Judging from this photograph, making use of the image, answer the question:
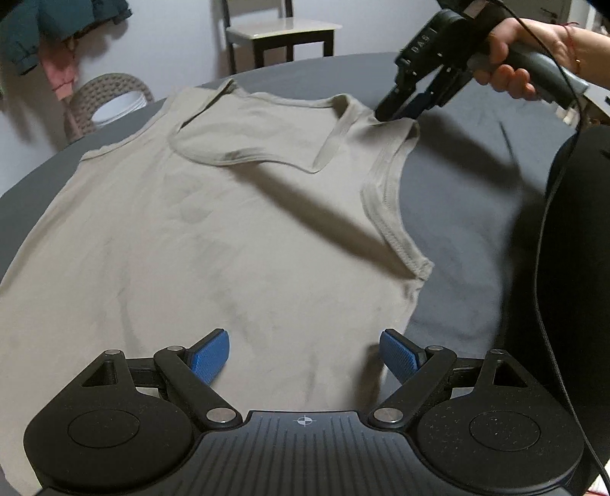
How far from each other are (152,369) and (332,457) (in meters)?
0.08

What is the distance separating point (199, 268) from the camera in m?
0.19

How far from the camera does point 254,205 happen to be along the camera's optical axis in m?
0.22

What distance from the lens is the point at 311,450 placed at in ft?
0.17

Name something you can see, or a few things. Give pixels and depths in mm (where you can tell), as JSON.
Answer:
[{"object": "black cable", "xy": [537, 305]}, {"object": "grey table", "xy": [476, 191], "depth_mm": 245}, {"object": "chair", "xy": [281, 34], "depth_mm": 855}]

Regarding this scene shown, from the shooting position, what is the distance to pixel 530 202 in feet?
0.80

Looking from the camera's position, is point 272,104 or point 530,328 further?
point 272,104

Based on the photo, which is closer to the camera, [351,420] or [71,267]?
[351,420]

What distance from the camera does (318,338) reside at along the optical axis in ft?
0.56

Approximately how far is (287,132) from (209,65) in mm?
1499

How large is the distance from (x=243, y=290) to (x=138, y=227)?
113 mm

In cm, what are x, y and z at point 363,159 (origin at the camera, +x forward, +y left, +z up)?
(25.6, -5.6, 10.9)

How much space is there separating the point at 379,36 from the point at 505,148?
194.7 centimetres

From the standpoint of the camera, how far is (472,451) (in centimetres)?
4.7

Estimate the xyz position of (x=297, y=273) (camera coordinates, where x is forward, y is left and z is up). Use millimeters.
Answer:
(194, 4, 2)

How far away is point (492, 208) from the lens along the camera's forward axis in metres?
0.23

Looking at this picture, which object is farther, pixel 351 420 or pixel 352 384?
pixel 352 384

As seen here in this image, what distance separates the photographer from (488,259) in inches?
8.05
